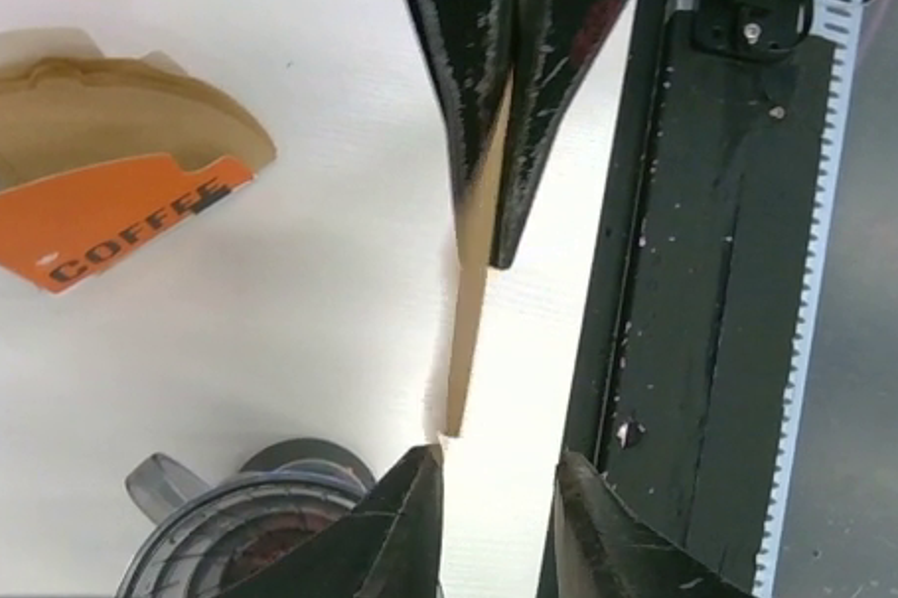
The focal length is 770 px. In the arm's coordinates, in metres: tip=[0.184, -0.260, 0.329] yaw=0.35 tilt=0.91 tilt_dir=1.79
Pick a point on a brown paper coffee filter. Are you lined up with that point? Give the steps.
Brown paper coffee filter: at (56, 115)
Going straight down, the gripper lands at: (410, 419)
Offset right in the picture ~ -0.163 m
Offset up in the picture ~ 0.139 m
Picture right, in the arm's axes = (cos(yaw), sin(yaw)) = (cos(0.35), sin(0.35)) = (0.939, 0.343)
Picture up, in the arm's axes = (-sin(yaw), cos(yaw)) = (-0.343, 0.939)
Move = offset right * picture right + offset up * picture up = -0.163 * (0.939, 0.343) + 0.139 * (-0.343, 0.939) = (-0.201, 0.075) m
Target = tip + move = (0.184, -0.260) + (-0.201, 0.075) = (-0.017, -0.185) m
Distance to move = sqrt((-0.201)**2 + 0.075**2) = 0.215 m
Lined up (within 0.02 m)? 0.215 >= 0.02, so no
